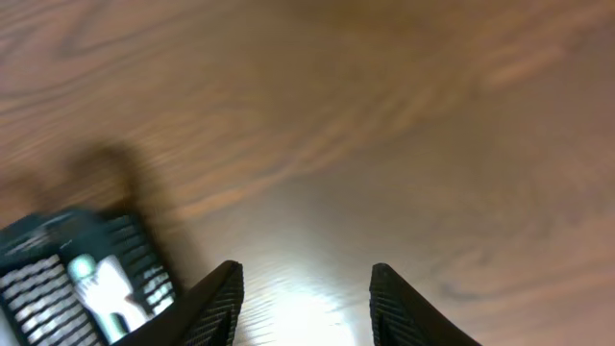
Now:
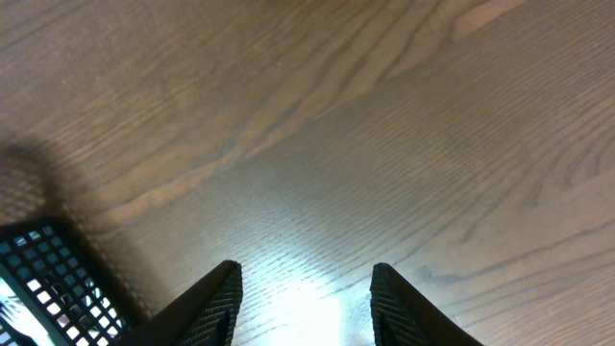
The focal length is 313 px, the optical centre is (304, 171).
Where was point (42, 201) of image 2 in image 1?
[121, 196]
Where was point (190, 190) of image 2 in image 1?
[247, 198]
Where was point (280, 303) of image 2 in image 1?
[312, 305]
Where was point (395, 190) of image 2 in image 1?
[422, 214]
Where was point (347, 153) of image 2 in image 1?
[383, 178]
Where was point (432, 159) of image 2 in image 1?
[456, 189]
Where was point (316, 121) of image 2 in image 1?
[359, 149]
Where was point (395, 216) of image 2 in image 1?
[421, 237]
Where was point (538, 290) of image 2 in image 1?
[548, 318]
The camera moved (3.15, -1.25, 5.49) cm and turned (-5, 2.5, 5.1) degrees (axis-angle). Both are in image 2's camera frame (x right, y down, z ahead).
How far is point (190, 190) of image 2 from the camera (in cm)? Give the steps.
In image 1: (247, 198)
Lens distortion: small
Corrected for the turn = (247, 198) rotated by (5, -2.5, -5.1) degrees = (234, 176)
Shift in x = 234 - 190 = 44 px
Pixels from centre = 234 - 304 = -70 px
Depth = (focal length · move right - pixels from centre · move ahead) / shift = (313 · 3.15 - (-70) · 5.49) / 44 = (985.95 - (-384.3)) / 44 = 1370.25 / 44 = 31.1 cm
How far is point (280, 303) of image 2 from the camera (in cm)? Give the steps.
In image 1: (312, 305)
Lens distortion: small
Corrected for the turn = (312, 305) rotated by (5, -2.5, -5.1) degrees = (309, 273)
Shift in y = 273 - 303 = -30 px
Pixels from centre = 273 - 171 = 102 px
Depth = (focal length · move down - pixels from centre · move ahead) / shift = (313 · (-1.25) - 102 · 5.49) / (-30) = (-391.25 - 559.98) / (-30) = -951.23 / (-30) = 31.7 cm
